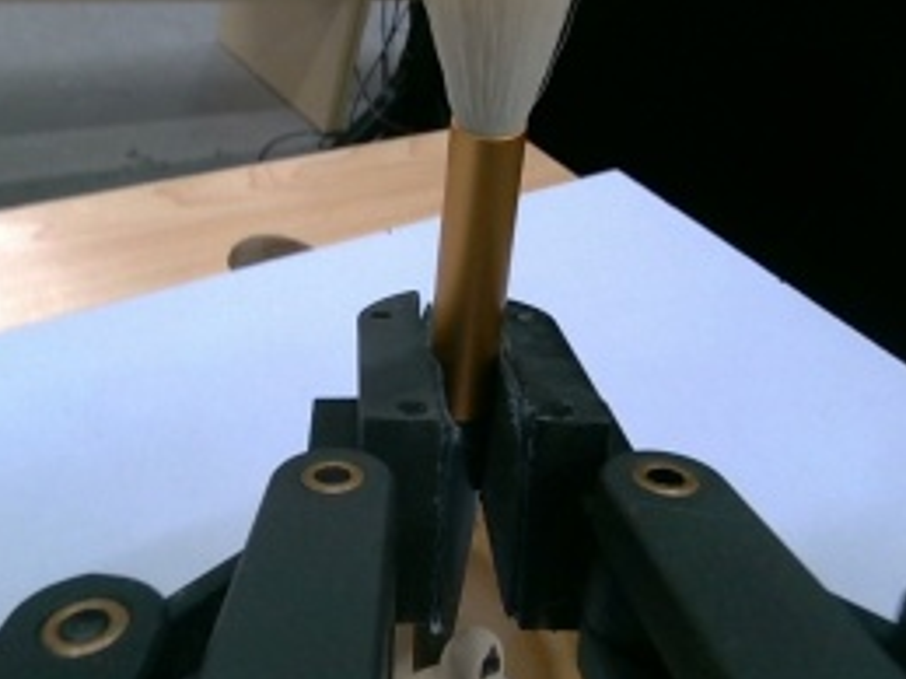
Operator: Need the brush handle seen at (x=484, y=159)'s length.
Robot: 3.5 centimetres.
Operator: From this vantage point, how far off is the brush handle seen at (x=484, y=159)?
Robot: 8.4 centimetres.
